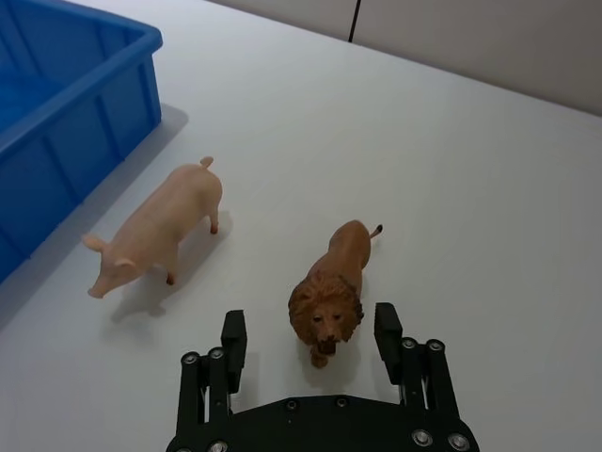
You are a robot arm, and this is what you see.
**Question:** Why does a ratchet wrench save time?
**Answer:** It turns a fastener in one direction and swings back freely, so you needn't lift it off and reposition it.

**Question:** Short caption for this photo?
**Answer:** Toy pig and lion on a white table

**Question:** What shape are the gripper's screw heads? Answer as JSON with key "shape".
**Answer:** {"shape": "round"}

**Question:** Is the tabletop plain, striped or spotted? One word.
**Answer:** Plain

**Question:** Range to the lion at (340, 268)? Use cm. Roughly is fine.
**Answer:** 17

